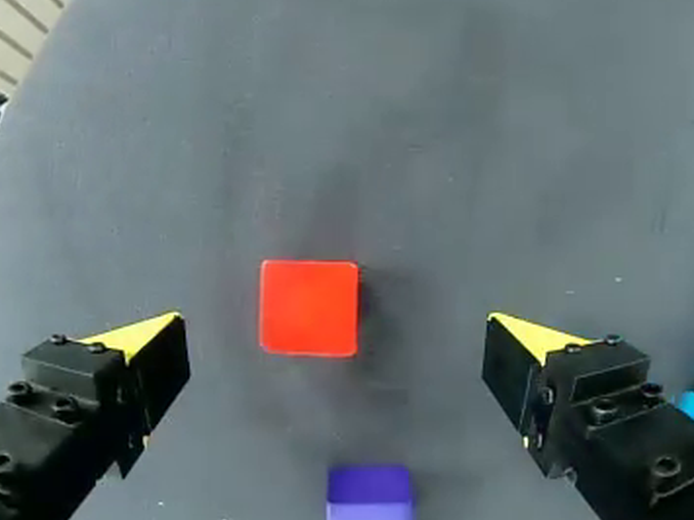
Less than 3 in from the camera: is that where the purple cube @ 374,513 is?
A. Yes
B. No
B
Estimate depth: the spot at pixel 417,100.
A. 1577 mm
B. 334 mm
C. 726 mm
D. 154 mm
D
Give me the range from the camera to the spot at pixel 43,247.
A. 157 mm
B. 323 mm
A
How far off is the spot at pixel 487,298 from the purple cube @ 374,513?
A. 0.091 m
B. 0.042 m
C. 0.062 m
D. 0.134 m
A
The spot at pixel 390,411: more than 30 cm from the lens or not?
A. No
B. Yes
A
